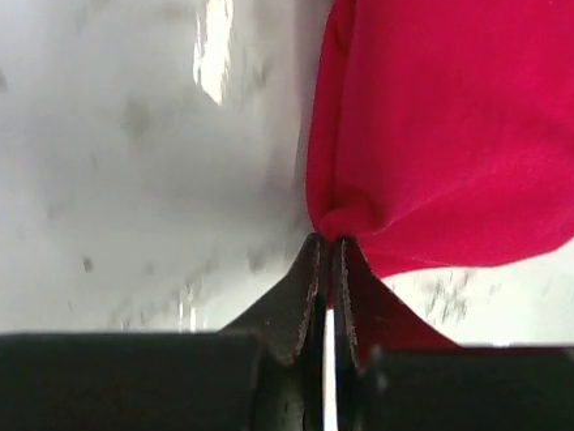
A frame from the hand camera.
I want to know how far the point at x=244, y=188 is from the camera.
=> 0.138 m
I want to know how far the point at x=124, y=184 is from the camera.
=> 0.124 m
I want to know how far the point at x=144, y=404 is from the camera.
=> 0.033 m
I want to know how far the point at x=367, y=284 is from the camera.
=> 0.102 m
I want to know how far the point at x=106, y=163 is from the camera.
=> 0.120 m
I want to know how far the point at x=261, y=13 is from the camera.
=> 0.117 m
